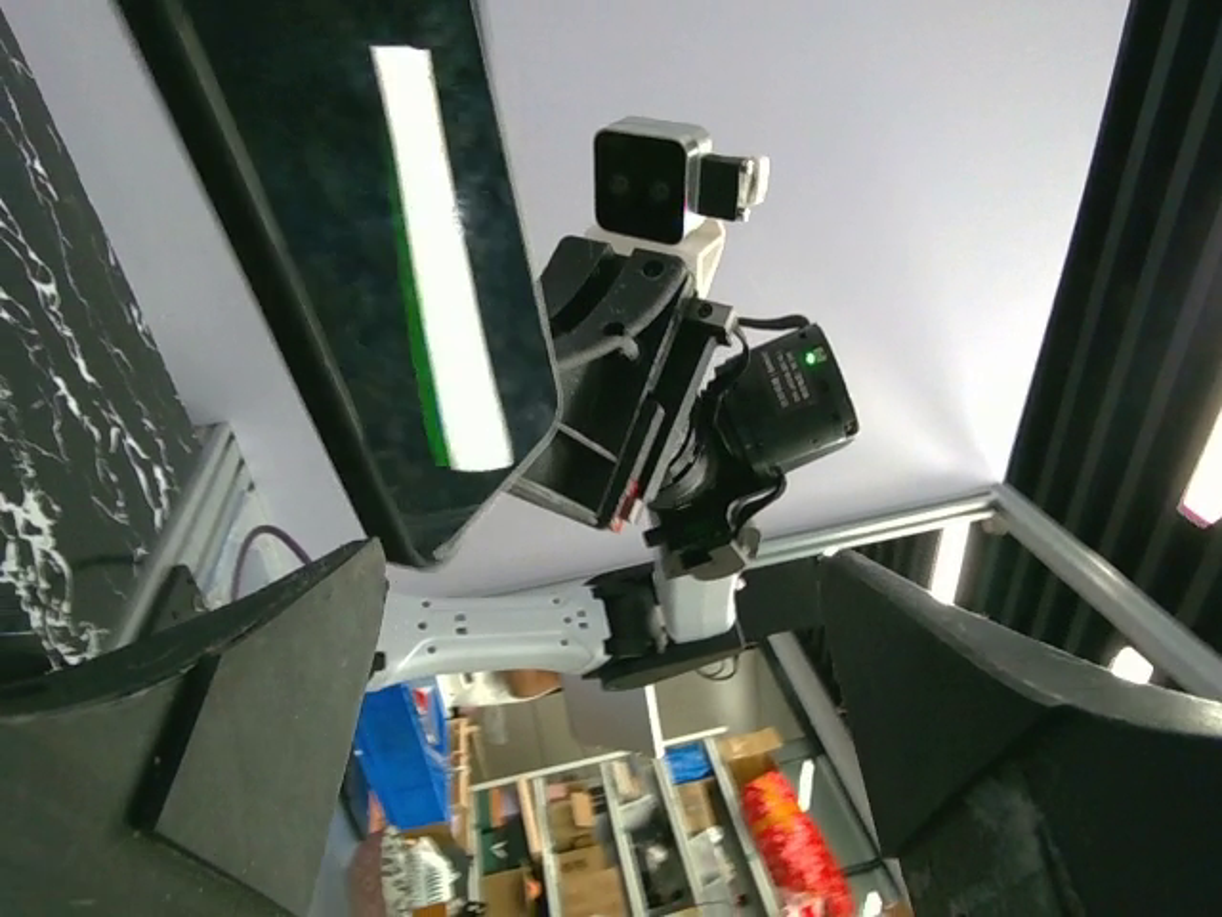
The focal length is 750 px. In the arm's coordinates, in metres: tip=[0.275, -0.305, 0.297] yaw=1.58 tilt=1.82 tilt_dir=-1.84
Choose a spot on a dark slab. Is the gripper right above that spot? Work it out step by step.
Dark slab: pixel (270, 86)
Spot straight below the gripper: left of the picture
Error right in the picture ≈ -0.070 m (as if seen from straight overhead; perspective puts the point's pixel right of the landing spot)
Error up in the picture ≈ -0.062 m
Picture right, in the arm's axes = (cos(yaw), sin(yaw)) = (cos(1.58), sin(1.58)) = (-0.009, 1.000)
Picture up, in the arm's axes = (-sin(yaw), cos(yaw)) = (-1.000, -0.009)
Move = error right × picture right + error up × picture up = -0.070 × (-0.009, 1.000) + (-0.062) × (-1.000, -0.009) = (0.063, -0.069) m
New position = tip + move = (0.275, -0.305) + (0.063, -0.069) = (0.338, -0.374) m
Distance to move = √(0.063² + (-0.069)²) = 0.093 m
Lined up (within 0.02 m)? 0.093 ≥ 0.02, so no
